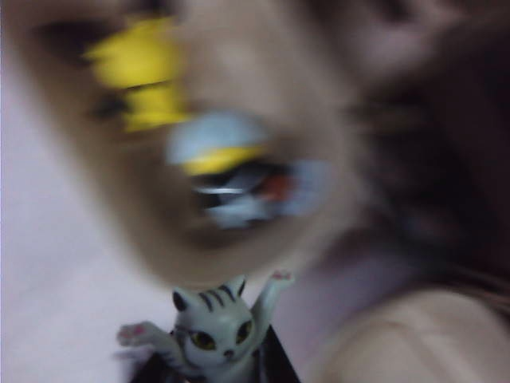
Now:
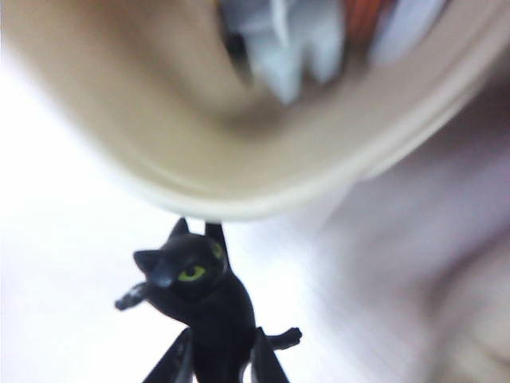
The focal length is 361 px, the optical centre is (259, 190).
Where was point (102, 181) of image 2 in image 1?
[102, 274]
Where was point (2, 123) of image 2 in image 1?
[36, 230]
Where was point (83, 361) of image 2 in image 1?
out of view
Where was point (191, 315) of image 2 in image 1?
moved
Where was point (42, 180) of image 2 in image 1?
[56, 271]
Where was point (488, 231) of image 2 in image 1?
[337, 317]
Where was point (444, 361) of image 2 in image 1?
out of view
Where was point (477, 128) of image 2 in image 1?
[329, 259]
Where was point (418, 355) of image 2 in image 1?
out of view
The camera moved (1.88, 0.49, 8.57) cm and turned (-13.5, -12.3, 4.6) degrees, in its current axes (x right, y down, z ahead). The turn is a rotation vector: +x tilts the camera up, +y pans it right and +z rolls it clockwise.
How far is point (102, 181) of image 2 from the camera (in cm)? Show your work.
Match in image 1: (102, 274)
Lens distortion: small
With the camera's turn undone = (102, 274) rotated by (13.5, 12.3, -4.6) degrees = (194, 193)
Disparity in x = 194 - 102 = 92 px
Pixels from centre = 194 - 259 = -65 px
Depth = (focal length × move right - pixels from centre × move ahead) / disparity = (361 × 1.88 - (-65) × 8.57) / 92 = (678.68 - (-557.05)) / 92 = 1235.73 / 92 = 13.4 cm
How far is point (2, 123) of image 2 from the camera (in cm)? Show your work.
Match in image 1: (36, 230)
Lens distortion: small
With the camera's turn undone = (36, 230) rotated by (13.5, 12.3, -4.6) degrees = (133, 158)
Disparity in x = 133 - 2 = 131 px
Pixels from centre = 133 - 259 = -126 px
Depth = (focal length × move right - pixels from centre × move ahead) / disparity = (361 × 1.88 - (-126) × 8.57) / 131 = (678.68 - (-1079.82)) / 131 = 1758.5 / 131 = 13.4 cm
